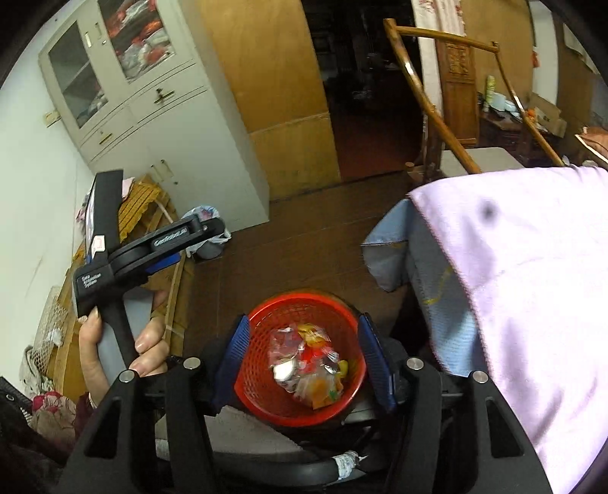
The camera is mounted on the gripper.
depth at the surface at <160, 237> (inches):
6.2
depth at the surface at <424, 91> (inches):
18.5
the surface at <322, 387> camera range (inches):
14.4
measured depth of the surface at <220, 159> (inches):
40.1
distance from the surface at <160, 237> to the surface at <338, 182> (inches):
63.1
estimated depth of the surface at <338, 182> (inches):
63.9
